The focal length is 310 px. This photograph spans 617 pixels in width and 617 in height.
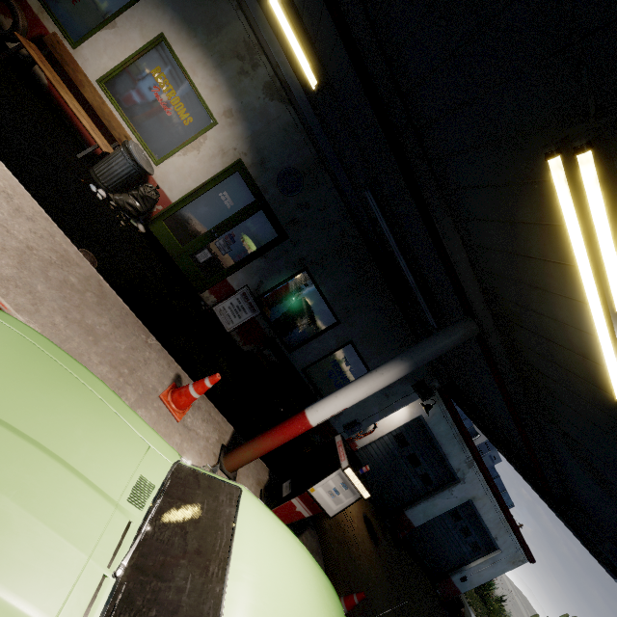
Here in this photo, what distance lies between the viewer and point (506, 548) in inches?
500

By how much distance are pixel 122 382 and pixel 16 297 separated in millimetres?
1275

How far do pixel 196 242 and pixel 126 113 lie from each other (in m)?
2.77

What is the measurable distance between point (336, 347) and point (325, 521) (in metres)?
3.93

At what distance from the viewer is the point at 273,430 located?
167 inches

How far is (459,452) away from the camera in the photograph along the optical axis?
10.9 metres

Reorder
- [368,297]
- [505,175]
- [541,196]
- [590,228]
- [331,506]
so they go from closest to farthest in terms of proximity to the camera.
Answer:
[590,228]
[541,196]
[505,175]
[331,506]
[368,297]

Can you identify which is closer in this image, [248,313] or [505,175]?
[505,175]

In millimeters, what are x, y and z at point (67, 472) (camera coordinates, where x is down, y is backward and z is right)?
(884, -1658, -1298)

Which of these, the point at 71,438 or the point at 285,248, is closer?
the point at 71,438

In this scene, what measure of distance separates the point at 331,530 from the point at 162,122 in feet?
30.8

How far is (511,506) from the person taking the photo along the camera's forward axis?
45.1 feet

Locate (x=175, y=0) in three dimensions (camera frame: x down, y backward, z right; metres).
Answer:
(-5.65, -5.66, -2.43)

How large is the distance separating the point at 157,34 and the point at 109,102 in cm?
157

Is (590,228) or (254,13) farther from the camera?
(254,13)

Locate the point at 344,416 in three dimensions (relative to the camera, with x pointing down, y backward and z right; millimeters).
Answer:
(3115, -8859, 1038)

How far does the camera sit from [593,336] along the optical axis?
96.0 inches

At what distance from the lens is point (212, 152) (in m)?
6.48

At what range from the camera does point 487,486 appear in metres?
11.5

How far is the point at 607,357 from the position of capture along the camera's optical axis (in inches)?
82.5

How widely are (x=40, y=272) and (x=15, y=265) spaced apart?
228 mm

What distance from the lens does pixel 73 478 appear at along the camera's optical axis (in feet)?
5.49

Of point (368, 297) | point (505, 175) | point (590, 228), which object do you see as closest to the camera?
point (590, 228)
